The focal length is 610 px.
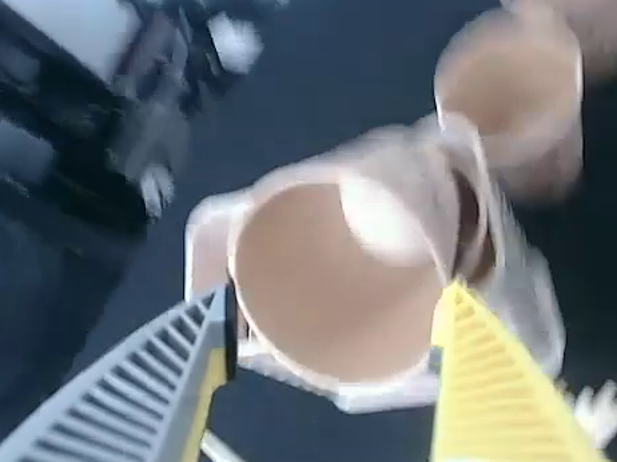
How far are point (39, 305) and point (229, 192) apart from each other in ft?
1.26

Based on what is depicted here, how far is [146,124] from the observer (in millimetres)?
1572

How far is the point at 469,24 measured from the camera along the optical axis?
0.49 m

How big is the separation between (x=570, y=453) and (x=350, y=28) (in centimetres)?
50.9

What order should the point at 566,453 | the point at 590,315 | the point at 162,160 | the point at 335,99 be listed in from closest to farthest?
the point at 566,453 → the point at 590,315 → the point at 335,99 → the point at 162,160

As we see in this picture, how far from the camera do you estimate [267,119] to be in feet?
1.82

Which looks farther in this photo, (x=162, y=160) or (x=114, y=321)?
(x=162, y=160)

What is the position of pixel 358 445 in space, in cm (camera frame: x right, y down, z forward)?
(3.2, 13.7, 40.5)

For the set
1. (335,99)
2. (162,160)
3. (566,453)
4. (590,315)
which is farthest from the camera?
(162,160)

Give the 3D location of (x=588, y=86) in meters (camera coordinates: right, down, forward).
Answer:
(0.189, -0.099, 0.425)

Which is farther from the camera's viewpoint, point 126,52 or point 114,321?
point 126,52

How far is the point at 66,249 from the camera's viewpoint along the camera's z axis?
0.81 metres

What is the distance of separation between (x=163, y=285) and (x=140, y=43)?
1185 millimetres

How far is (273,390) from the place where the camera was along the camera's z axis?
1.472 feet

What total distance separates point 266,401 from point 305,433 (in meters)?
0.04

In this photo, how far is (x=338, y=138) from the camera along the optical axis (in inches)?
20.00

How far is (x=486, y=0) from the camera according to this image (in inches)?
19.27

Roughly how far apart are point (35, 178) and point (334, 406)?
630 millimetres

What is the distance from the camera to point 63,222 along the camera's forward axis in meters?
0.81

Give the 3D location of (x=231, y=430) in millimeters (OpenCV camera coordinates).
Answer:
(-56, 146, 452)

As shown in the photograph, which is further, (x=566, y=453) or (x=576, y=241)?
(x=576, y=241)

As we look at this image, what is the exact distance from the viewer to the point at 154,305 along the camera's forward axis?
1.750ft
